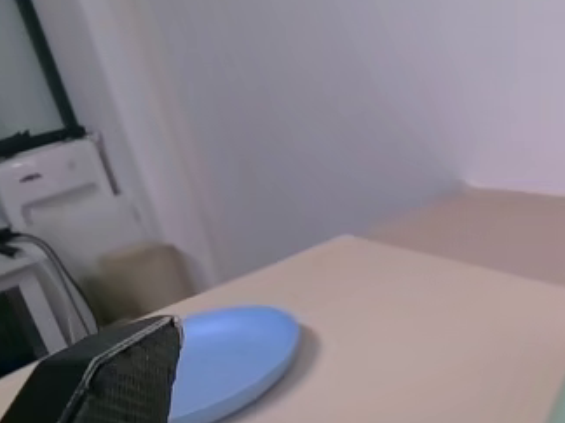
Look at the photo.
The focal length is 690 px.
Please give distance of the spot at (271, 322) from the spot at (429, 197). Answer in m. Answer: approximately 0.427 m
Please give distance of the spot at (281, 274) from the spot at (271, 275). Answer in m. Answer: approximately 0.012 m
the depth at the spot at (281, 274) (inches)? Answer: approximately 30.8 in
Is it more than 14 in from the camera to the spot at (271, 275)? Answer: yes
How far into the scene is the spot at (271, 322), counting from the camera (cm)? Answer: approximately 60.2 cm
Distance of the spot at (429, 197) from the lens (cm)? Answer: approximately 95.2 cm
